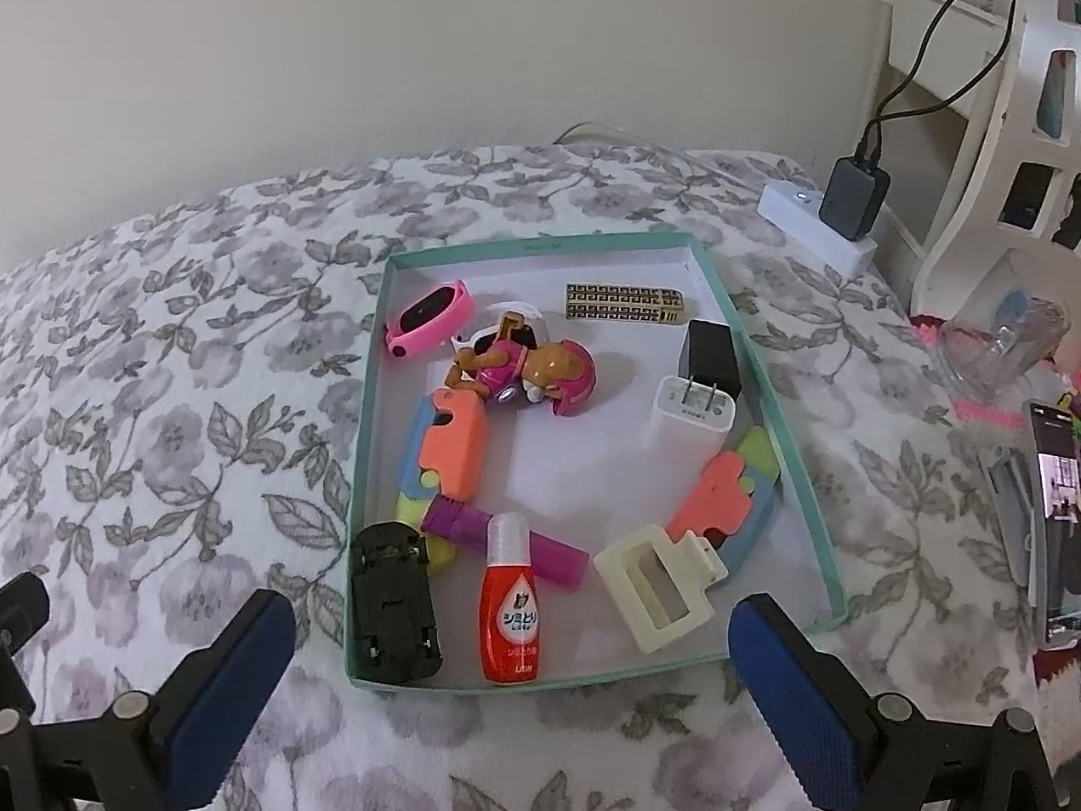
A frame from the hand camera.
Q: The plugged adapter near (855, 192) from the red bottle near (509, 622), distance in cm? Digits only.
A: 41.1
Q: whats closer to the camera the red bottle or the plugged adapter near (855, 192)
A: red bottle
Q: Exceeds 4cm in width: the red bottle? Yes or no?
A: No
